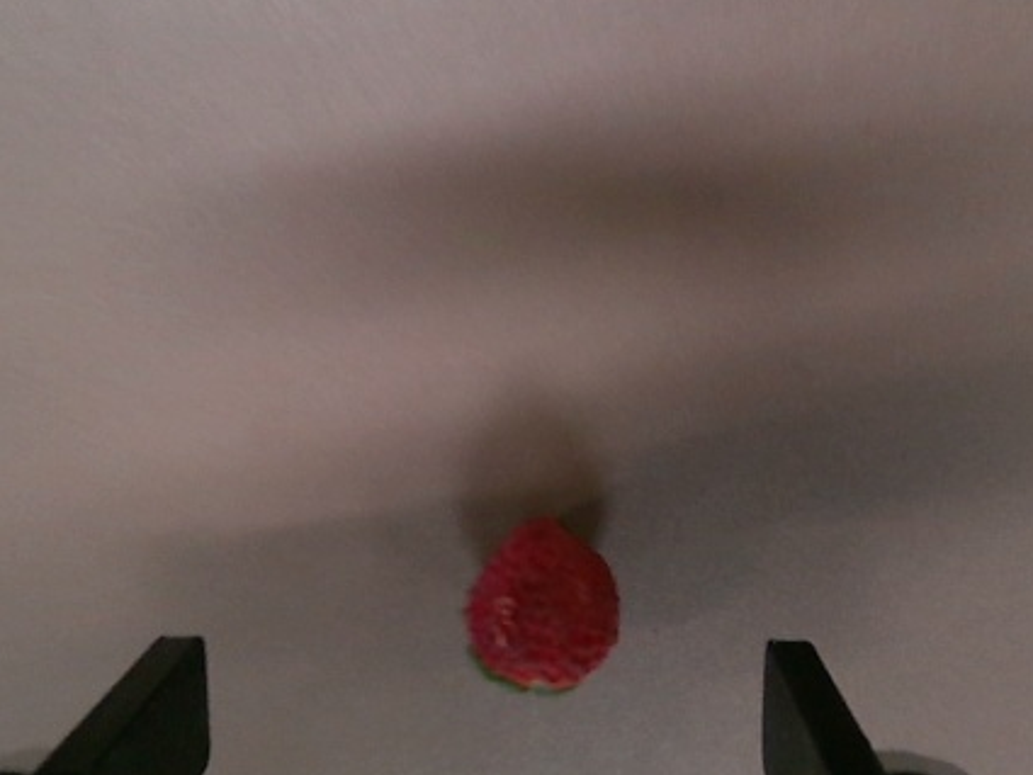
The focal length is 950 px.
The estimated width of the strawberry is 2.9 centimetres.
The estimated depth of the strawberry from the camera is 17.9 centimetres.
